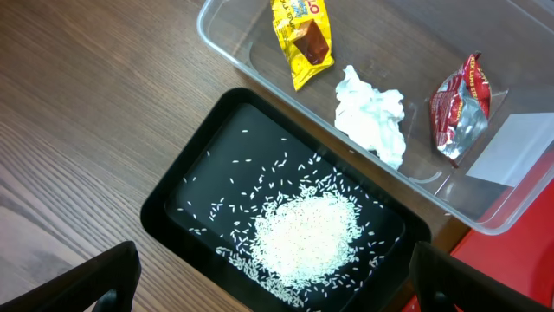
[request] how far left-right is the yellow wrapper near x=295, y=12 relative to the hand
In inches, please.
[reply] Right by 0.7 inches
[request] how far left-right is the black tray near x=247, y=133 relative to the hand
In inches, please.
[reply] Left by 1.4 inches
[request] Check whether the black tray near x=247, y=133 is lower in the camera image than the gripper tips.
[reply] No
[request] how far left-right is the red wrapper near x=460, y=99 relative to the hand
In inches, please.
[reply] Right by 7.2 inches
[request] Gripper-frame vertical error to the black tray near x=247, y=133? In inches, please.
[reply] Down by 1.9 inches
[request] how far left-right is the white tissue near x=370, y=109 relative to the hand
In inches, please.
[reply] Right by 3.8 inches
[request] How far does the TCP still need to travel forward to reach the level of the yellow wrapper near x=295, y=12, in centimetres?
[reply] 23.4 centimetres
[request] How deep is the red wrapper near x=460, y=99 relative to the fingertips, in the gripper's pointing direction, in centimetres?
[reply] 20.4 centimetres
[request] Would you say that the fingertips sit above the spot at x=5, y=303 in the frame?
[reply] Yes
